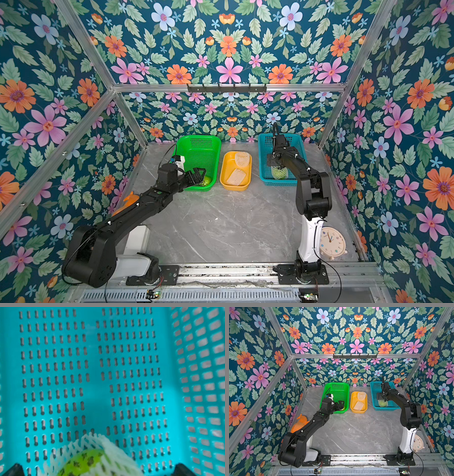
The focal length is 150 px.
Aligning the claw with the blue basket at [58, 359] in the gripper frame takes 0.044 metres left and 0.034 metres up.
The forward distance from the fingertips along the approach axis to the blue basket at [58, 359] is 0.110 metres.
